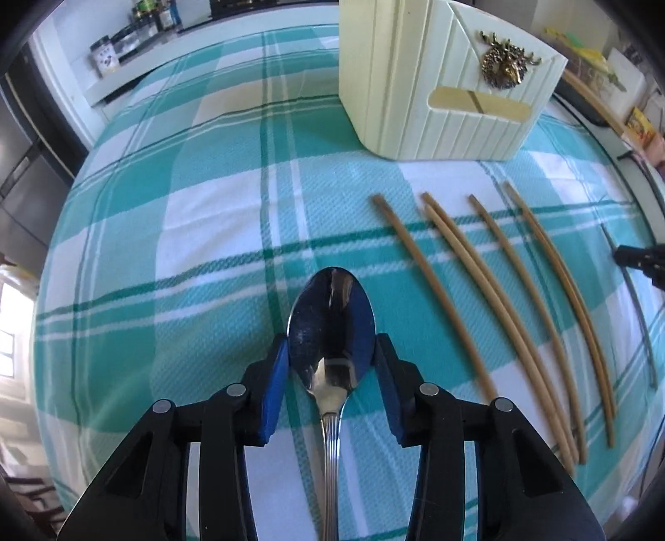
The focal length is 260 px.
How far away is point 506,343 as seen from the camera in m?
0.121

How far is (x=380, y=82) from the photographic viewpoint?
0.121 m

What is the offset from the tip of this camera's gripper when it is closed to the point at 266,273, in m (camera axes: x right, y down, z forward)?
(-0.035, -0.036, 0.009)

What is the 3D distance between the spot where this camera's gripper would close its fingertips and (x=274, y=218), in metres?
0.081

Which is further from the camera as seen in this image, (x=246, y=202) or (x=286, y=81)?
(x=286, y=81)

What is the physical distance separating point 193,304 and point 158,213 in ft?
0.282

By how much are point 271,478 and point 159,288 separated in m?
0.129

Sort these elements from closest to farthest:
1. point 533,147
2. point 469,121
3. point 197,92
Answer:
point 469,121
point 533,147
point 197,92

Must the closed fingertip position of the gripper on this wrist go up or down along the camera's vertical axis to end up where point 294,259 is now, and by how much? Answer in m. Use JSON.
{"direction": "up", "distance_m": 0.044}

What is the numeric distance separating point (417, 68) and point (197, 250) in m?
0.170

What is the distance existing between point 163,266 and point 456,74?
219 mm

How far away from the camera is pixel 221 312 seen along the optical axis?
0.426 ft

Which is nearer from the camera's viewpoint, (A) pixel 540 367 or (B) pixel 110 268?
(A) pixel 540 367

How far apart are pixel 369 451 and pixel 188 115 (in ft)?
1.104

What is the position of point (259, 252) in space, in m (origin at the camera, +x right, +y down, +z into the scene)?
(-0.041, -0.013, 0.144)

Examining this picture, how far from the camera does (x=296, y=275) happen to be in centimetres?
13.9

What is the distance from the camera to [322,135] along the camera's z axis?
18.5 centimetres

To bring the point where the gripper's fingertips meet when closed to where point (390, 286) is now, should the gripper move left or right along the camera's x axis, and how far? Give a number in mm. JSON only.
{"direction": "right", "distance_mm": 33}

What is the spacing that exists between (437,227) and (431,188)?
0.034m

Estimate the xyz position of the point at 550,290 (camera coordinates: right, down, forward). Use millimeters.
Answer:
(156, 10, 132)

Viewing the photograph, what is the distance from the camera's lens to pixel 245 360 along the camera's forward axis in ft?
0.396

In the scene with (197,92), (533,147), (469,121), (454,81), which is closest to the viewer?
(454,81)

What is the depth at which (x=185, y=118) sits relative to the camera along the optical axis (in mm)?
212

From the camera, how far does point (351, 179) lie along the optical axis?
16.5 cm

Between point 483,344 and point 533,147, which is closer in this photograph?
point 483,344

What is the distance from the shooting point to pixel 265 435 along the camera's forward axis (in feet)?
0.218

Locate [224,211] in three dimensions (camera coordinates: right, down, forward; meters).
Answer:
(-0.070, -0.043, 0.157)
